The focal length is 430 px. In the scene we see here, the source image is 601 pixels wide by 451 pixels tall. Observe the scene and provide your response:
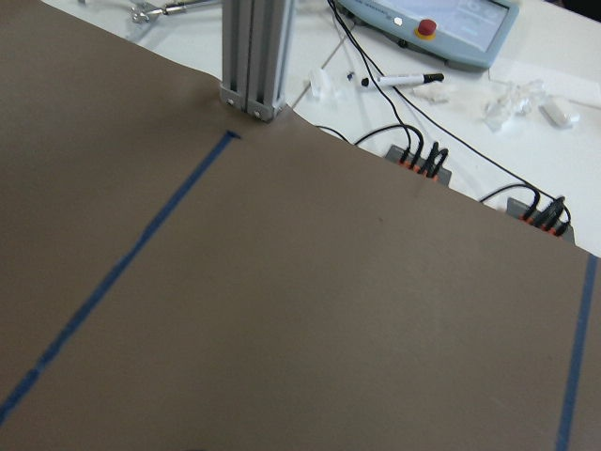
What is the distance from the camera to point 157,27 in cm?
68.4

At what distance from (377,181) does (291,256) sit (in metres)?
0.131

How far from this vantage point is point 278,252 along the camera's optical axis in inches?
16.02

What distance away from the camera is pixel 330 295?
0.392 m

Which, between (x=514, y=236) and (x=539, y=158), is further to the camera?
(x=539, y=158)

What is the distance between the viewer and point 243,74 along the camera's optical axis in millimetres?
439

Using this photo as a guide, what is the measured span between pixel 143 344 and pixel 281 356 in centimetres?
11.2

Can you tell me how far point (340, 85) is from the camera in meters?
0.679

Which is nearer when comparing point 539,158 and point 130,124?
point 130,124

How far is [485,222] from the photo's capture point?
45.7cm

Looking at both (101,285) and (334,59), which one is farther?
(334,59)

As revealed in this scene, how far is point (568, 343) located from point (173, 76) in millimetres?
495

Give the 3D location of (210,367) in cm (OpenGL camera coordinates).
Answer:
(-7.2, -11.5, -34.7)

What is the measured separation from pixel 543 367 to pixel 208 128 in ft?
1.314

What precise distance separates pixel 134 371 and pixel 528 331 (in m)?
0.345

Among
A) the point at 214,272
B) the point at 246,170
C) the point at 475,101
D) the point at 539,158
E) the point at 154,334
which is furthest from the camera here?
the point at 475,101

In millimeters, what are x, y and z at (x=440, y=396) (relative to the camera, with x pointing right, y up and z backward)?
(115, -142, -359)

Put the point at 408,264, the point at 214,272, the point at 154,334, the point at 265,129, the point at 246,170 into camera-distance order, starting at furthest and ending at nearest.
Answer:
1. the point at 265,129
2. the point at 246,170
3. the point at 408,264
4. the point at 214,272
5. the point at 154,334

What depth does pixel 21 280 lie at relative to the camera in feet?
1.187

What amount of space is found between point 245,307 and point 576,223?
1.625 feet

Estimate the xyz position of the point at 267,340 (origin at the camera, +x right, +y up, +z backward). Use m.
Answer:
(-0.029, -0.098, -0.363)

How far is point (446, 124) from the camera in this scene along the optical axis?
66.8 cm

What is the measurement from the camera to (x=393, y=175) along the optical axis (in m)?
0.473
